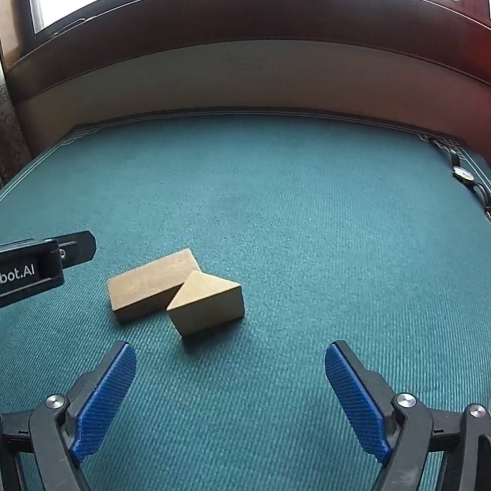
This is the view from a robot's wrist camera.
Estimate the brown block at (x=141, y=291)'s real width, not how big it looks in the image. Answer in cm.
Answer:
3.0 cm
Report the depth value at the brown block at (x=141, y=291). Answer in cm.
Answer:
16.0 cm
